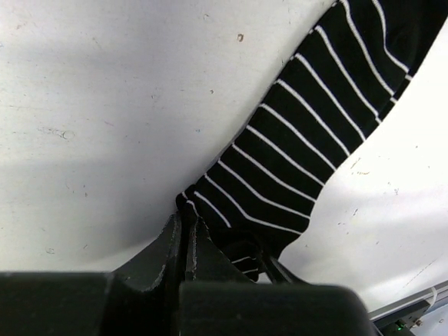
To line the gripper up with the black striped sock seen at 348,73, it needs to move 7.7 centimetres right.
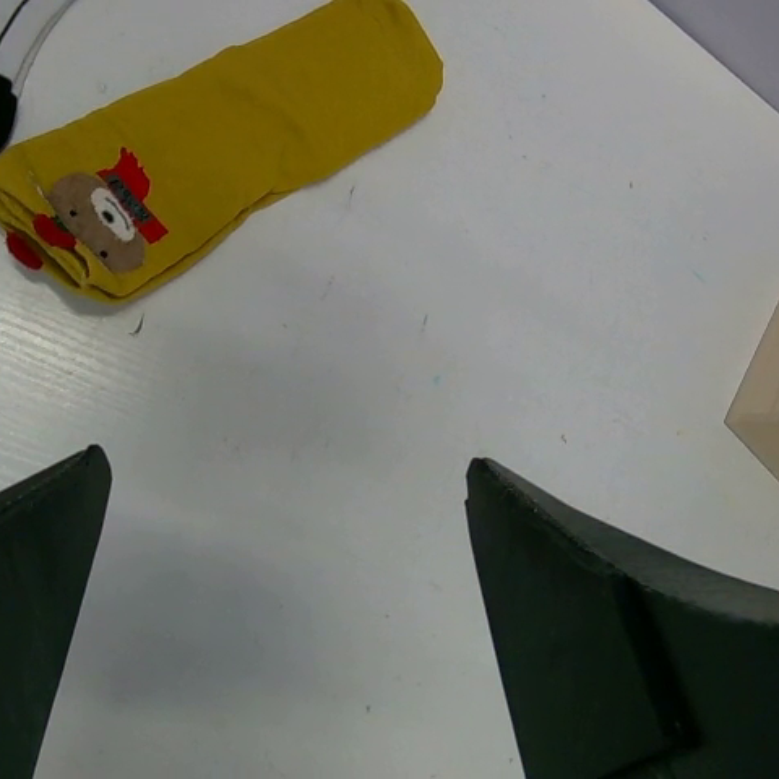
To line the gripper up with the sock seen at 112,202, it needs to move 9.3 centimetres left.
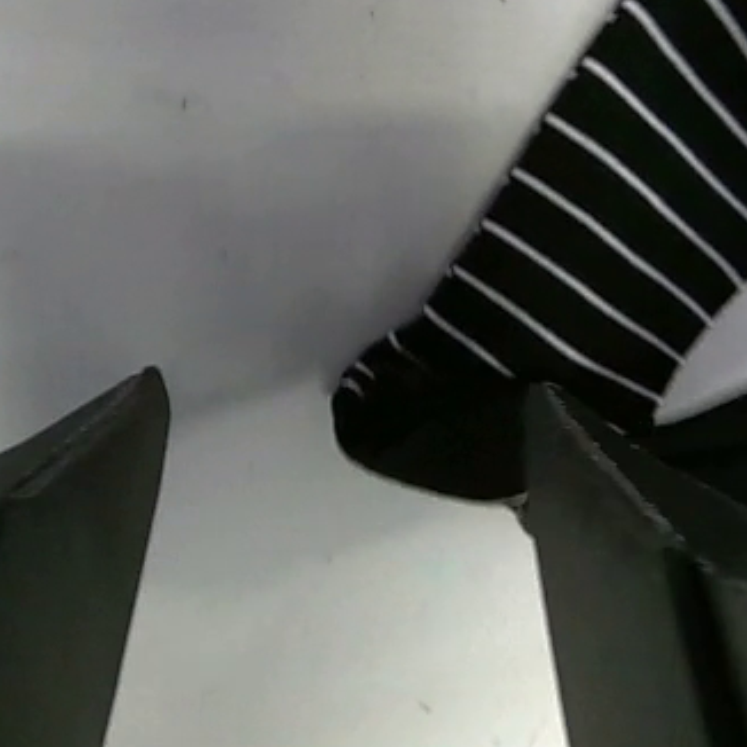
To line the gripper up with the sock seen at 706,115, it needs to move 7.3 centimetres right.
